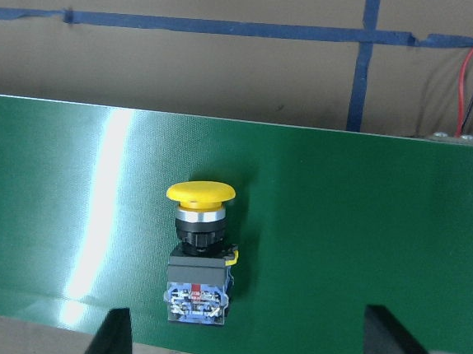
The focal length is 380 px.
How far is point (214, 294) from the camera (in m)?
0.210
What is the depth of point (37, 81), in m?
0.322
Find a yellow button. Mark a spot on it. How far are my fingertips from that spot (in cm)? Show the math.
Where the fingertips would meet: pixel (245, 318), depth ≈ 16.0 cm
Yellow button: pixel (201, 196), depth ≈ 21.0 cm
Ahead = object depth - fingertip depth = 21.0 - 16.0 = 5.0 cm
Right of the fingertips ≈ -2.1 cm
Down from the fingertips ≈ -4.8 cm
Straight-line distance = sqrt(ahead^2 + right^2 + down^2) = sqrt(5.0^2 + (-2.1)^2 + (-4.8)^2) = 7.2 cm
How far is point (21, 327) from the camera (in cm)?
34.6
